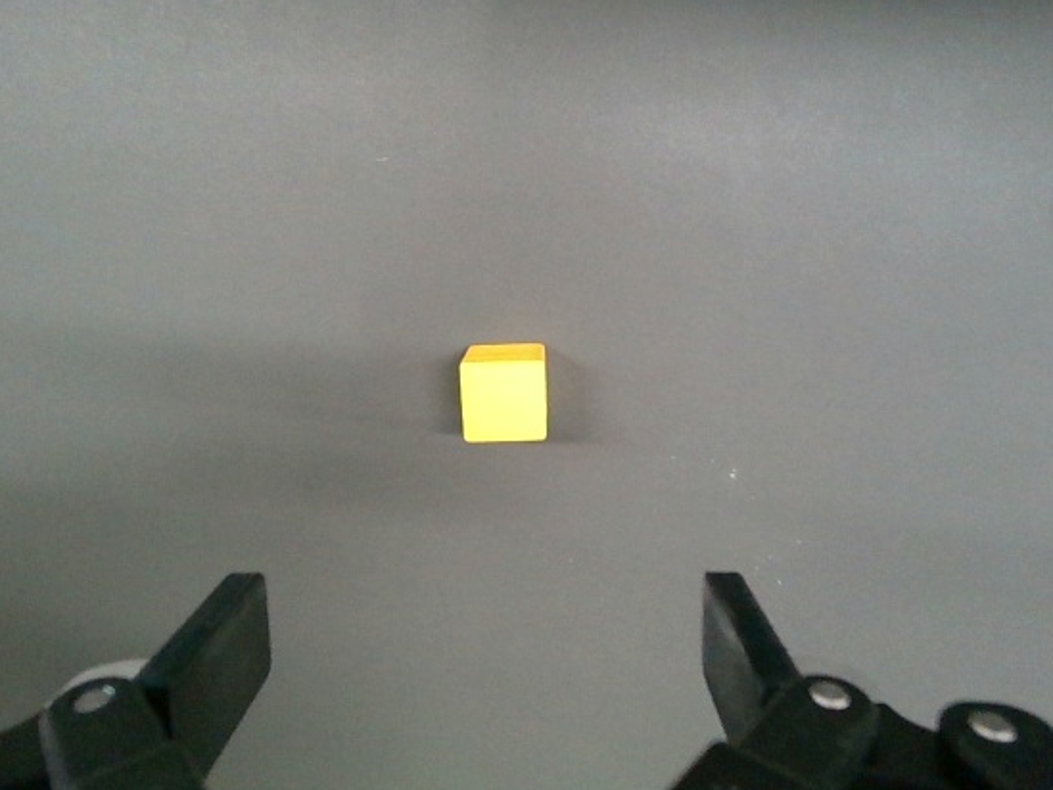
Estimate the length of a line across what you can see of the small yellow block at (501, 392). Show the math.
Physical size ≈ 5.0 cm
Edge pixels: (460, 394), (545, 391)
Apparent size = √((545 - 460)² + (394 - 391)²) = 85 px
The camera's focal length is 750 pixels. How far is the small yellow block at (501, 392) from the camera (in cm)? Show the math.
Depth = focal length · physical size / apparent size = 750 · 5.0 / 85 = 44.1 cm
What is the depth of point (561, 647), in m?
0.53
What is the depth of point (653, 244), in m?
0.47
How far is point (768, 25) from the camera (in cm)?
44.5
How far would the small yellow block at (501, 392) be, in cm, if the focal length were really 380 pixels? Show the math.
Depth = focal length · physical size / apparent size = 380 · 5.0 / 85 = 22.4 cm
